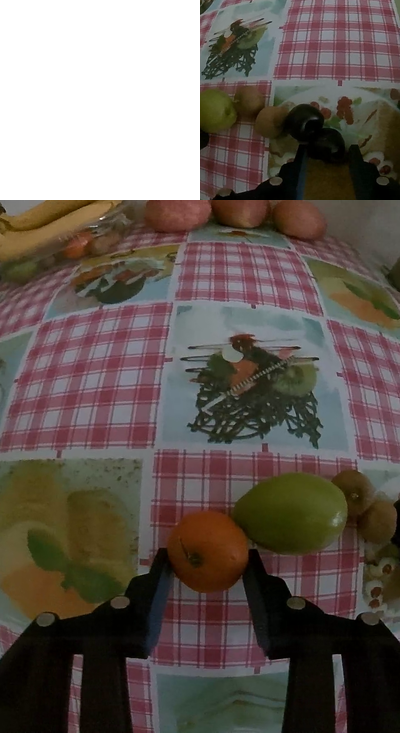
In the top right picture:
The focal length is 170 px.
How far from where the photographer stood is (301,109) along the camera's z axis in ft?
0.386

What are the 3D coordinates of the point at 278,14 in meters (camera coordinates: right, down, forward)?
(-0.029, -0.099, 0.178)

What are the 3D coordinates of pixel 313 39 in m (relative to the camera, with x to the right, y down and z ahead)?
(0.012, -0.059, 0.157)

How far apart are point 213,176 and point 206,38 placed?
177 millimetres

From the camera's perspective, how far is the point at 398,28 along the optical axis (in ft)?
0.460

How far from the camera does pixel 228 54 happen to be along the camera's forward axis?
17.9cm

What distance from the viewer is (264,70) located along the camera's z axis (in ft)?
0.522

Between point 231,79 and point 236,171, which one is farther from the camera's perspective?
point 231,79

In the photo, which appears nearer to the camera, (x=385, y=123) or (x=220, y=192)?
(x=220, y=192)

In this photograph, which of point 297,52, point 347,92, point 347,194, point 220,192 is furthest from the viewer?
point 297,52

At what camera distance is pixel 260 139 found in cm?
14.1

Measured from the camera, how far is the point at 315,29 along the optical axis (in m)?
0.159

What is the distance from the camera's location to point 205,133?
0.458 ft

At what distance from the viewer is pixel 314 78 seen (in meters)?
0.145

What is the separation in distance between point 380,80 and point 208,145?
175 mm

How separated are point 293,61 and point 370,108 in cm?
8.1

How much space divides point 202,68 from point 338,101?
167 mm

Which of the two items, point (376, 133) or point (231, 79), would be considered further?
point (231, 79)

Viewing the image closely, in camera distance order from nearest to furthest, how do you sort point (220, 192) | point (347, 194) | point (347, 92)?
point (220, 192) → point (347, 194) → point (347, 92)

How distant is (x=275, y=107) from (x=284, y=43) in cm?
7.1

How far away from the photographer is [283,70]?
0.154 meters

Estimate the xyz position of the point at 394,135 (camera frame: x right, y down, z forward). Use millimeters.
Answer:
(74, 28, 116)

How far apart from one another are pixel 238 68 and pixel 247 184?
0.113 metres
